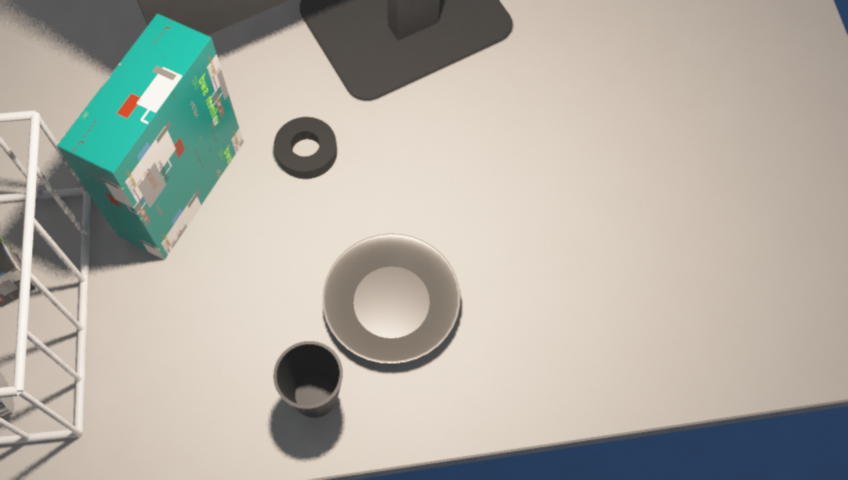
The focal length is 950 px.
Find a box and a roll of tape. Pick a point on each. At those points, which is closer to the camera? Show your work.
Box: at (156, 136), depth ≈ 87.5 cm
Roll of tape: at (310, 162), depth ≈ 104.1 cm
Depths: 87.5 < 104.1
Closer: box
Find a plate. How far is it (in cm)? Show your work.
Location: (391, 298)
Edge pixels: (344, 345), (438, 251)
Size in the image = √((438 − 344)² + (345 − 251)²) = 133 px
True size ≈ 14.1 cm
Distance = focal length × true size / size in the image = 950 × 14.1 / 133 = 100.7 cm
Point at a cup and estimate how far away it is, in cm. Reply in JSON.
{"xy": [309, 378], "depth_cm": 95.8}
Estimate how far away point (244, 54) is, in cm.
111.9
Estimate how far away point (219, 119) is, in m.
0.985
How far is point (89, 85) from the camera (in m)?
1.098
